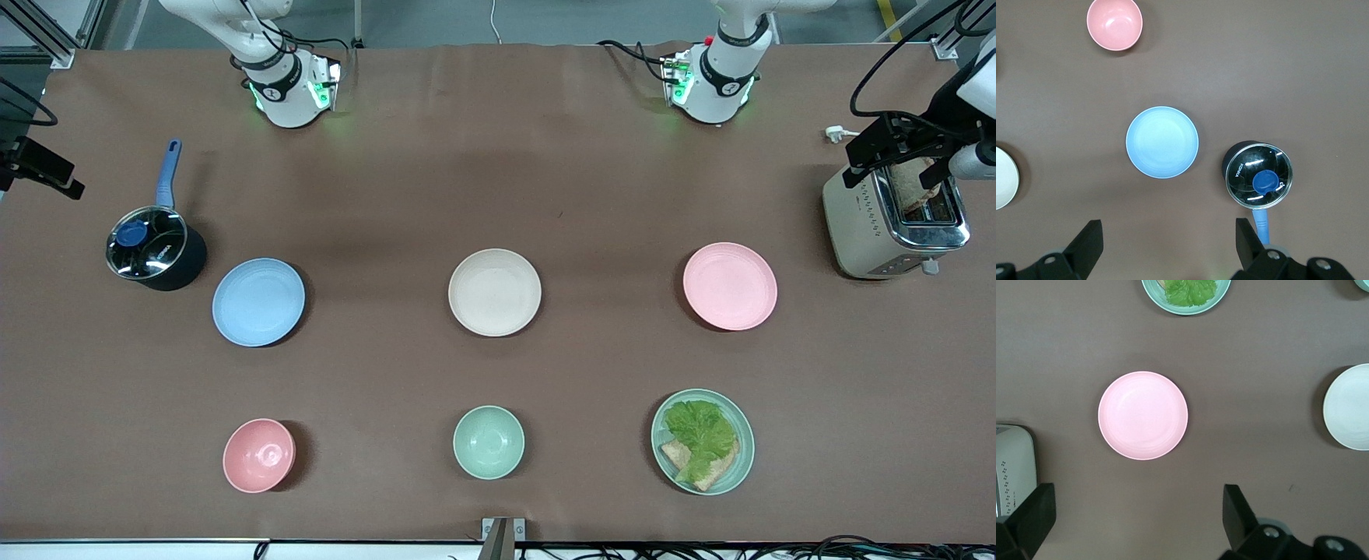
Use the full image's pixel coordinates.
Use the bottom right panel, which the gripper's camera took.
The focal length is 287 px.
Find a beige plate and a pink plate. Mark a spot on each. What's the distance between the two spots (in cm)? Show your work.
Beige plate: pixel (1359, 407), depth ≈ 63.9 cm
Pink plate: pixel (1143, 415), depth ≈ 65.0 cm
Offset across the image ≈ 48.6 cm
Depth offset = 65.0 - 63.9 = 1.1 cm
Straight-line distance = √(offset across the image² + depth offset²) = √(48.6² + 1.1²) = 48.6 cm
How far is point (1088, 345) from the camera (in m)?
0.641
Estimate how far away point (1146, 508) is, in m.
0.673
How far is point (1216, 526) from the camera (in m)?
0.677
